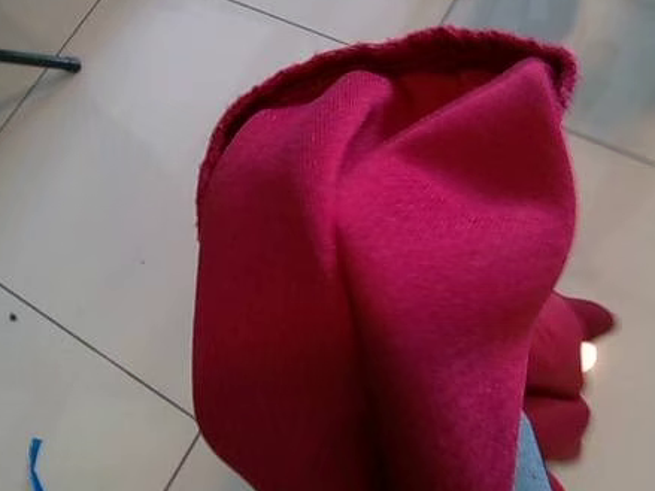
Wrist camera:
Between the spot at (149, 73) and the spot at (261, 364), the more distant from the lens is the spot at (149, 73).
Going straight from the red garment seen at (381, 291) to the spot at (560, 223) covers 2 centimeters.
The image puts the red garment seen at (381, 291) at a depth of 6 centimeters.
